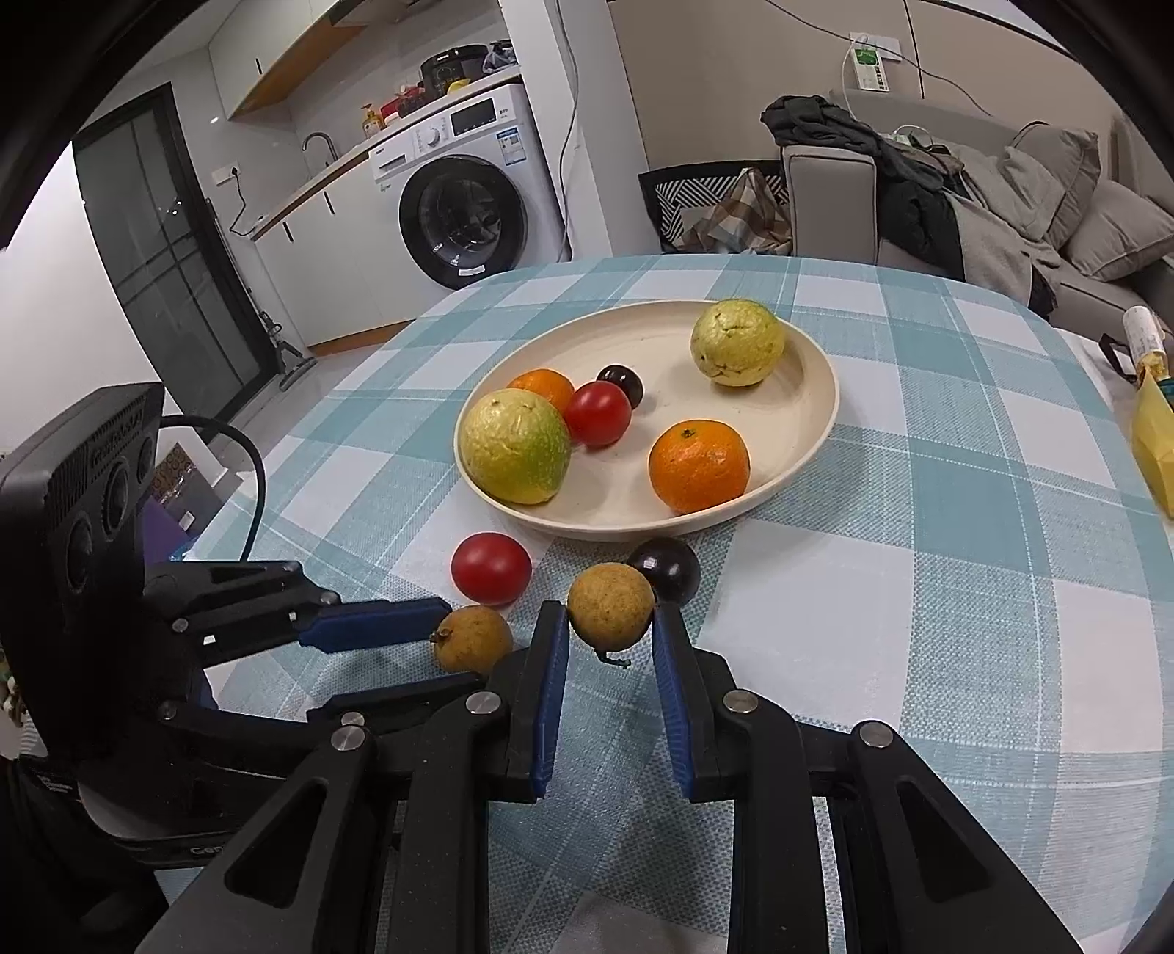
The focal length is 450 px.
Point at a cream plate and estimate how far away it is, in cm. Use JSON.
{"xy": [822, 368], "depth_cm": 20.3}
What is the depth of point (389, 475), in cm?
26.0
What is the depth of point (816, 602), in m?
0.15
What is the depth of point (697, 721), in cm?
7.5
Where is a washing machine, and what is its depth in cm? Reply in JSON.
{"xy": [470, 213], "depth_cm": 135.1}
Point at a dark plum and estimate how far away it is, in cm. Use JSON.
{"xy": [666, 567], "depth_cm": 15.2}
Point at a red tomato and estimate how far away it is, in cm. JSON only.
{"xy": [490, 569], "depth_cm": 16.5}
